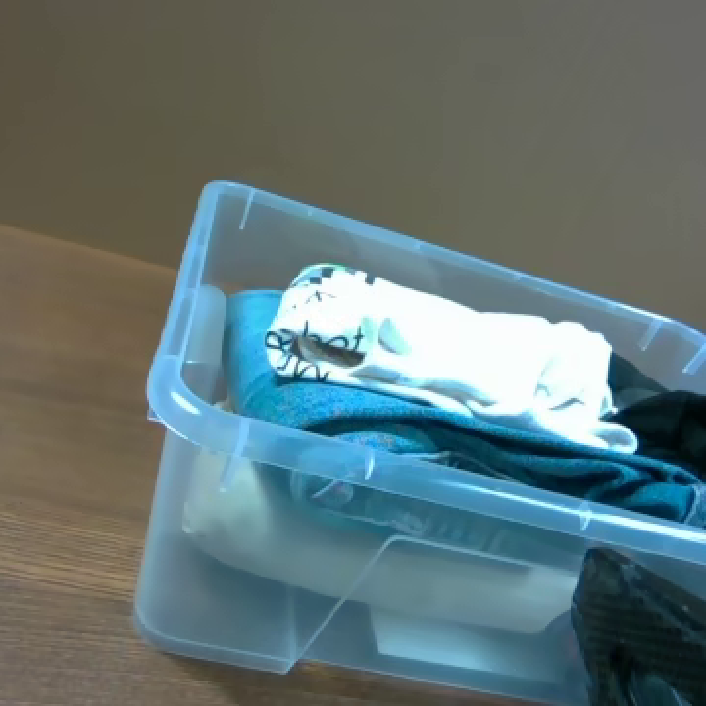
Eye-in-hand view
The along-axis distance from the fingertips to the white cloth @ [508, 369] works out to 0.164 m.
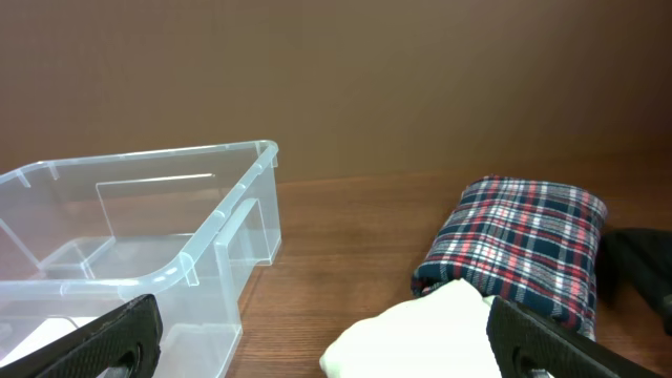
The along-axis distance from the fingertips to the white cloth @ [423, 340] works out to 0.090 m.
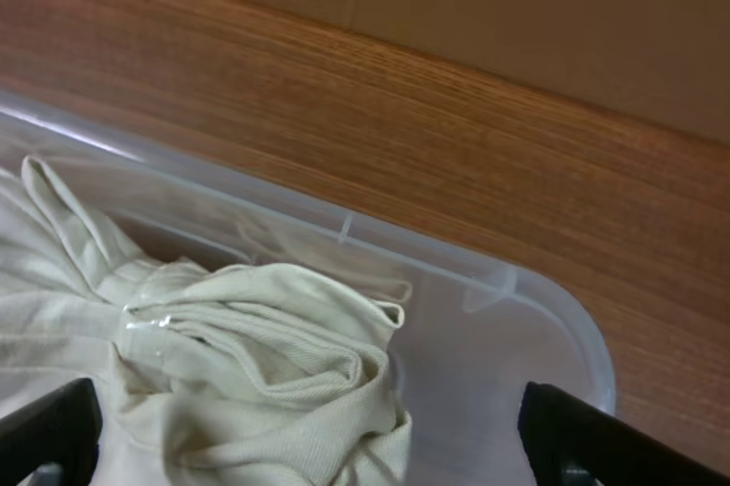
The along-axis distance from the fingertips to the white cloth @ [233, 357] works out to 0.074 m.
